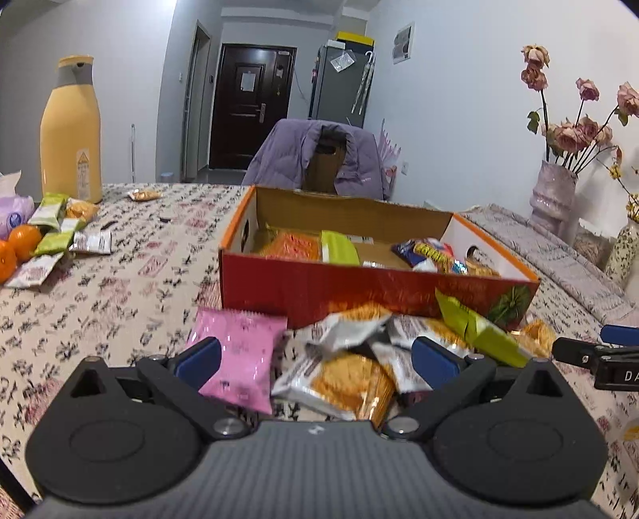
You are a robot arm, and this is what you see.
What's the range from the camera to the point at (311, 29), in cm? 352.7 cm from the camera.
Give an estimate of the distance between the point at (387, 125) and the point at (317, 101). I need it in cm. approx 91.5 cm
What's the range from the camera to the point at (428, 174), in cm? Estimated at 162.4 cm.
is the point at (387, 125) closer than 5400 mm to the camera yep
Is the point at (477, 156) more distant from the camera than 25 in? yep
